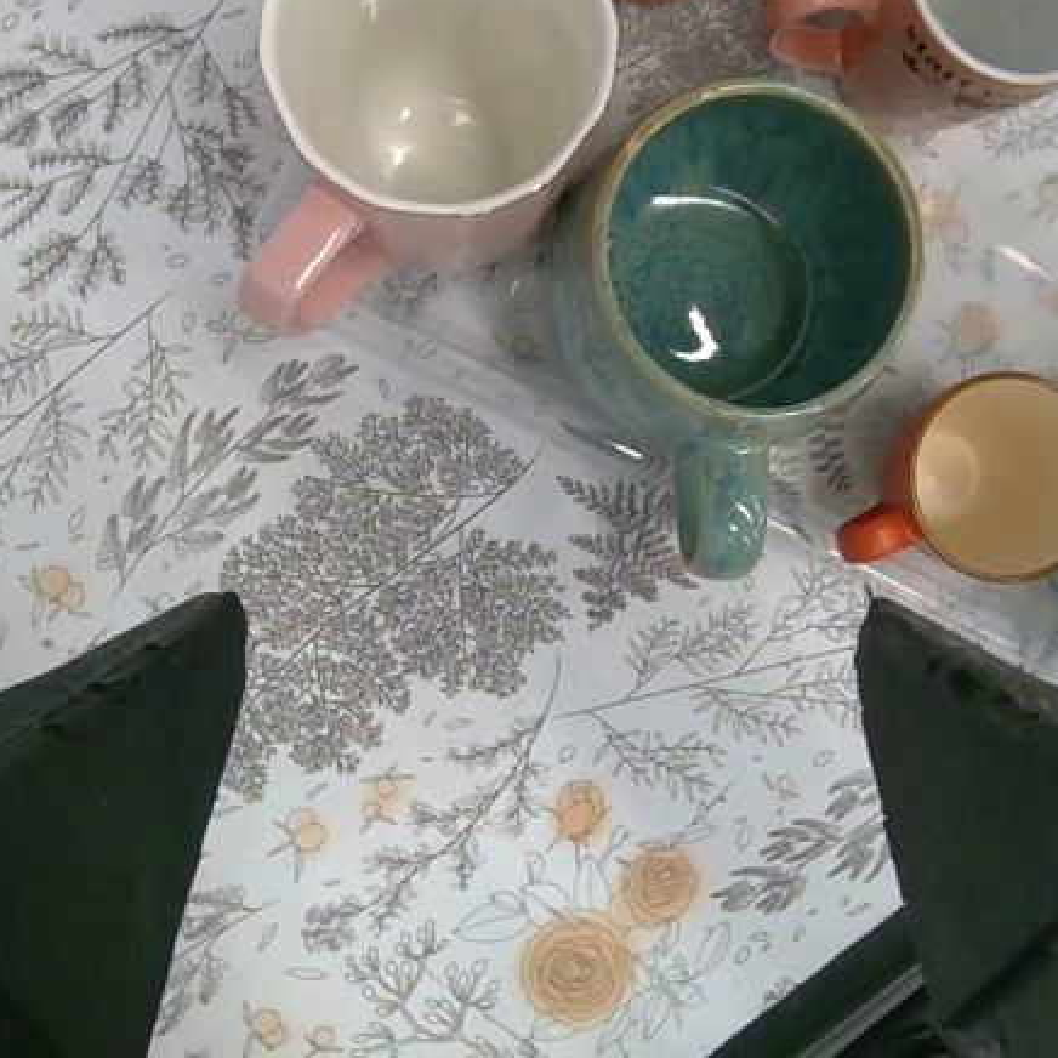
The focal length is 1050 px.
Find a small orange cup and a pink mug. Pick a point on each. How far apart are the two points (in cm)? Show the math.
Small orange cup: pixel (993, 464), depth ≈ 32.2 cm
Pink mug: pixel (993, 1), depth ≈ 29.5 cm
Gap in the image plane ≈ 13.2 cm
Depth gap = 32.2 - 29.5 = 2.7 cm
Total distance = sqrt(gap in the image plane^2 + depth gap^2) = sqrt(13.2^2 + 2.7^2) = 13.5 cm
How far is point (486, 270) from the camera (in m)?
0.356
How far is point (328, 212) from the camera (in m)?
0.253
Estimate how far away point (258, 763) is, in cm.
35.3
